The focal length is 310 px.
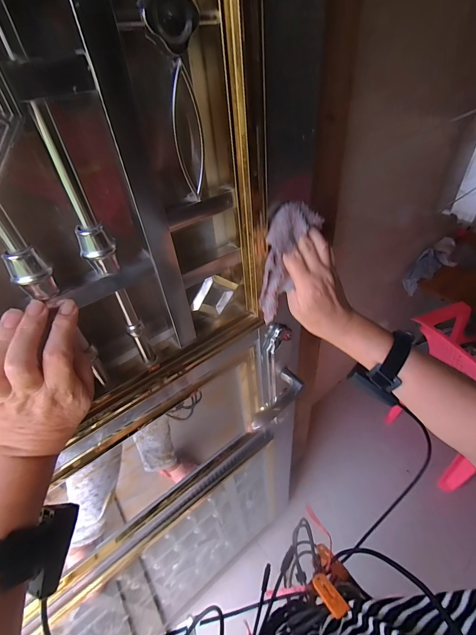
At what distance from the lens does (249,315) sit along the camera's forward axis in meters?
0.436

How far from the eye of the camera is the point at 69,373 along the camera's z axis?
269 mm

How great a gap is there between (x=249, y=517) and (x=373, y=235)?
1.545 meters

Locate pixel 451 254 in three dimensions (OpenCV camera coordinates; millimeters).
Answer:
(1103, -327, 1543)

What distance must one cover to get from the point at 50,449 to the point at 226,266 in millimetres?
274

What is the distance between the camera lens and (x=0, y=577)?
0.788 ft

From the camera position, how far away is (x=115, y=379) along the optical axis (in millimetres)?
371

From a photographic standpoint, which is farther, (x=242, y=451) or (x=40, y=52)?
(x=242, y=451)

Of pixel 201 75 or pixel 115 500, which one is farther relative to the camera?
pixel 115 500

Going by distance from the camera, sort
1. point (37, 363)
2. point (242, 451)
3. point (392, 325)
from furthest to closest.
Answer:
point (392, 325)
point (242, 451)
point (37, 363)

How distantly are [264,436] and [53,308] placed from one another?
0.552m

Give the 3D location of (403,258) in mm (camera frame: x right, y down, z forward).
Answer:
(954, -337, 1730)

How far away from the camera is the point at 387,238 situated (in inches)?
68.07

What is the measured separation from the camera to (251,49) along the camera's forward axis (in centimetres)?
24.9

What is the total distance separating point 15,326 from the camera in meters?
0.249

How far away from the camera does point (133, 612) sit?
1.004 metres

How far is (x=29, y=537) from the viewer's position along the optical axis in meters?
0.267

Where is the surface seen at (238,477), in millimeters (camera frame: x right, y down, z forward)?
(1, 382, 737)

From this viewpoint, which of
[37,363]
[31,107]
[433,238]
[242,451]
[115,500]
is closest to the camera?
[31,107]

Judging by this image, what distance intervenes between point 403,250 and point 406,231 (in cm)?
10.3

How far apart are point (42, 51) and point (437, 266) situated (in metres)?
1.686

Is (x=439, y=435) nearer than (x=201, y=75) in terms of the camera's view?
No

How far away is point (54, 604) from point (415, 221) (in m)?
1.998
